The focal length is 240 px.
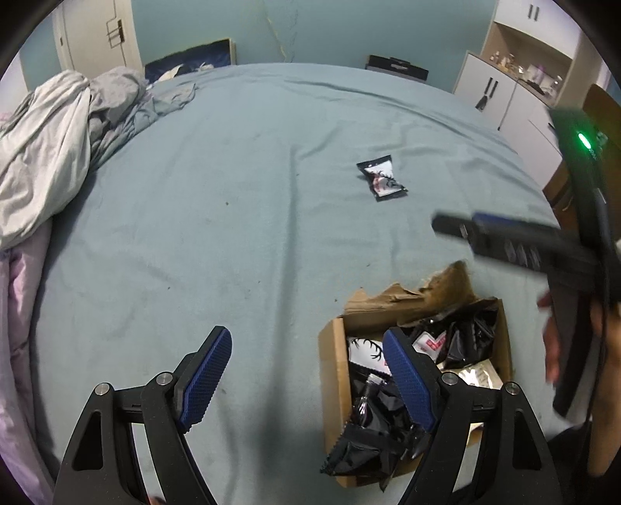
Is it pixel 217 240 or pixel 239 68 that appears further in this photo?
pixel 239 68

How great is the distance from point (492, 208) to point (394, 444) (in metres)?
0.435

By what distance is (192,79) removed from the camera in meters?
0.570

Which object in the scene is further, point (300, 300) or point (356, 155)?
point (356, 155)

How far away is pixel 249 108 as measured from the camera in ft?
1.421

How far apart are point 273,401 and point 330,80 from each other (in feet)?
2.463

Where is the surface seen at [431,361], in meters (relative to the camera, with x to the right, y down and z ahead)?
(0.050, 0.039, 0.082)

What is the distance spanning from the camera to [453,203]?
1.098 ft

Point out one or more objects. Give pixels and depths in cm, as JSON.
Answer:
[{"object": "packet", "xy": [382, 177], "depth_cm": 31.4}, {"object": "torn brown cardboard box", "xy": [335, 373], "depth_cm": 15.2}]

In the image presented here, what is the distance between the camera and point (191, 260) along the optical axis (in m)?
0.257

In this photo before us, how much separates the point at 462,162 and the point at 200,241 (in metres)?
0.512

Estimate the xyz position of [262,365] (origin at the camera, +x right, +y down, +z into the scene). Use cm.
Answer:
(-4.3, 9.6, 21.1)

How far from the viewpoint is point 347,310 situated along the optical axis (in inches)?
6.44

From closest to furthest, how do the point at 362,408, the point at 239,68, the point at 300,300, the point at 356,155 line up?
1. the point at 362,408
2. the point at 300,300
3. the point at 356,155
4. the point at 239,68

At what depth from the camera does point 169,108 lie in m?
0.431

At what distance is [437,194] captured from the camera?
0.341 meters

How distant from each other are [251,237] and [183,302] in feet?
0.358

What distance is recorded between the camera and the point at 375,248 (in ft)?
0.924
